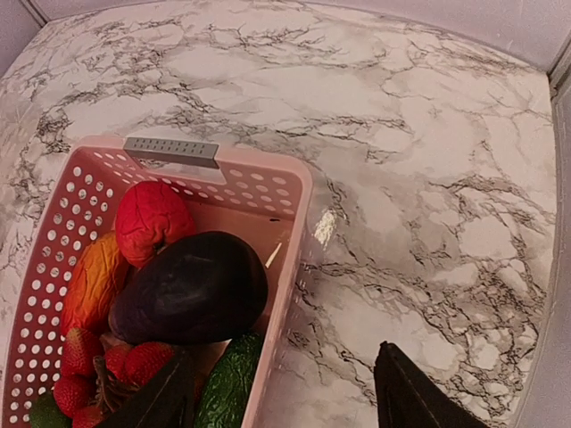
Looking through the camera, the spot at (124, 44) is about 16.1 inches away.
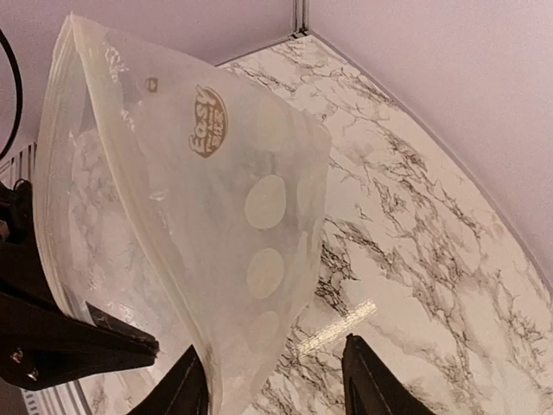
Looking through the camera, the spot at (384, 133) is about 19.3 inches away.
